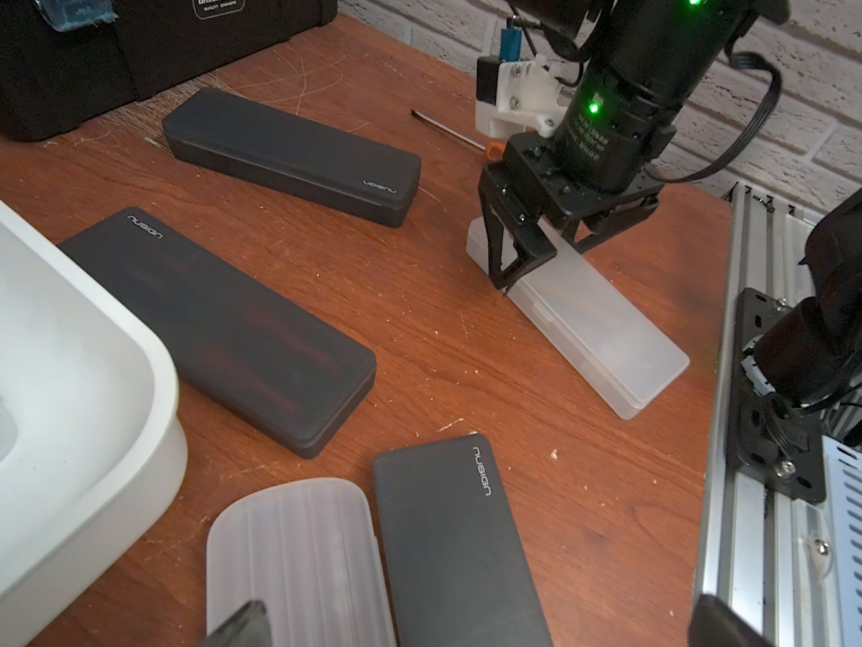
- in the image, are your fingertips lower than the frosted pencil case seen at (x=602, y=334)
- yes
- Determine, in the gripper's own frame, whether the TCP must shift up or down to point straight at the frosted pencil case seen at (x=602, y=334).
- down
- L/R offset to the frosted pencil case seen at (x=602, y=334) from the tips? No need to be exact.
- 9 centimetres to the right
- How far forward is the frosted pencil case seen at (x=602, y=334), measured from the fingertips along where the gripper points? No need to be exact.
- 24 centimetres
